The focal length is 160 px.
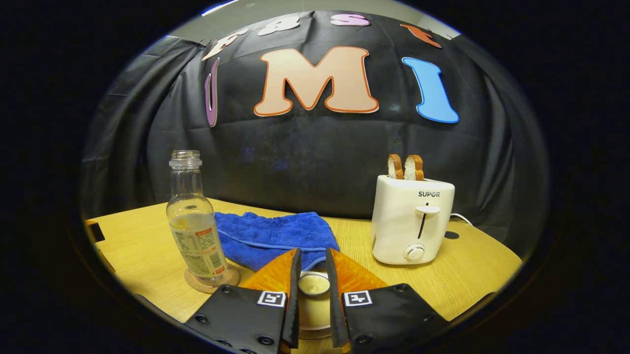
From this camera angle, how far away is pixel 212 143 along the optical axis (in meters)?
0.521

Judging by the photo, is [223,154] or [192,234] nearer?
[192,234]

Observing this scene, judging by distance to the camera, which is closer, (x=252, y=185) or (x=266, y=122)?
(x=266, y=122)

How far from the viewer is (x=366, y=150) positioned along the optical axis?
1.365ft

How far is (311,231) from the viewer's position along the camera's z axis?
30.1 centimetres

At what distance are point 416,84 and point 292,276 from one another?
23.36 inches

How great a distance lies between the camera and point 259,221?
355 millimetres

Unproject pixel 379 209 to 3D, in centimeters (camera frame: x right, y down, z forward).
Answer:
(12.2, 6.1, 27.3)

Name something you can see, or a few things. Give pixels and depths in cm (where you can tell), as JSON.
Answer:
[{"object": "lid", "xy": [313, 307]}, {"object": "table", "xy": [468, 275]}, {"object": "bottle", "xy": [193, 223], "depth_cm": 12.6}, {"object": "white toaster", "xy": [411, 221], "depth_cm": 19.9}, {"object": "towel", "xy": [270, 236], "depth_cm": 27.5}]

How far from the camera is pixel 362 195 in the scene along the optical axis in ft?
1.497

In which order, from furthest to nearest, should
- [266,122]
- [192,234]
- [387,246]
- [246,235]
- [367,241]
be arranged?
[266,122] → [367,241] → [246,235] → [387,246] → [192,234]

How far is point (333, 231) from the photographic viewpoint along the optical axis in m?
0.405

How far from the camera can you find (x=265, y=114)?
44.4 cm

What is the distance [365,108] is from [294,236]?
0.416m

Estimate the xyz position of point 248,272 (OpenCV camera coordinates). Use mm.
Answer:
(-110, 170, 200)

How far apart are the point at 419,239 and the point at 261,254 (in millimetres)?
264

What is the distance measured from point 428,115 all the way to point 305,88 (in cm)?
38.8

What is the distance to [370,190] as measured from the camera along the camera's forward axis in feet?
1.457
